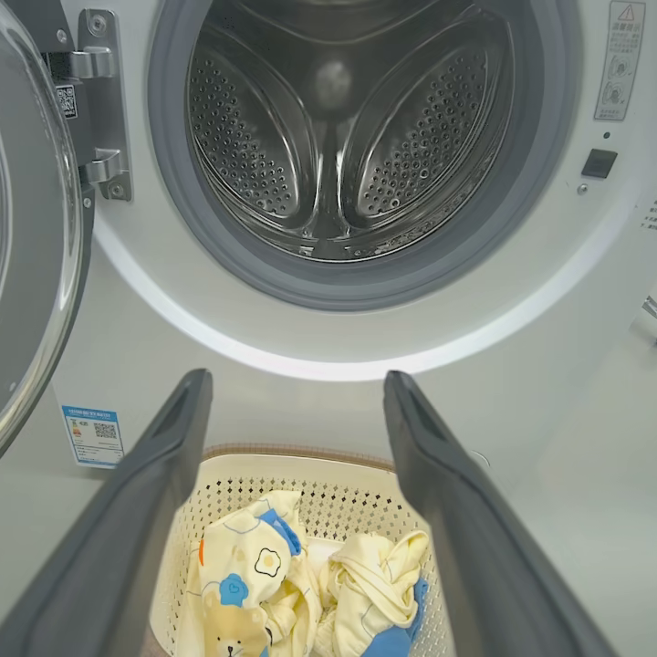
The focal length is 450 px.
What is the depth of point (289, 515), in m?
0.503
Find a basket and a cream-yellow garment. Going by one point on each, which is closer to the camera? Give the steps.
Basket: pixel (354, 503), depth ≈ 52.5 cm
Cream-yellow garment: pixel (370, 573), depth ≈ 42.0 cm
Comparison: 42.0 < 52.5
Closer to the camera: cream-yellow garment
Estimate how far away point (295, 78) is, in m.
0.353
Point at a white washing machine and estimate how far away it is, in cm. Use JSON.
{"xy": [382, 183], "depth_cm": 41.1}
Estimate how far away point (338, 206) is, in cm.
42.6
